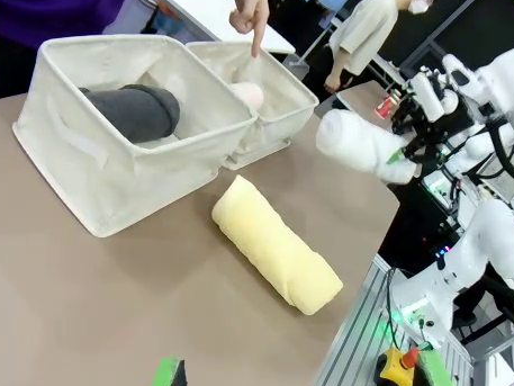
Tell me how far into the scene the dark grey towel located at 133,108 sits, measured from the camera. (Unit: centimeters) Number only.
50.7

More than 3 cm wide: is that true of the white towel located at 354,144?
yes

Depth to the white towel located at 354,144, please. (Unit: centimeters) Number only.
63.6

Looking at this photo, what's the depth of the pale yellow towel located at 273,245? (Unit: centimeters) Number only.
56.0

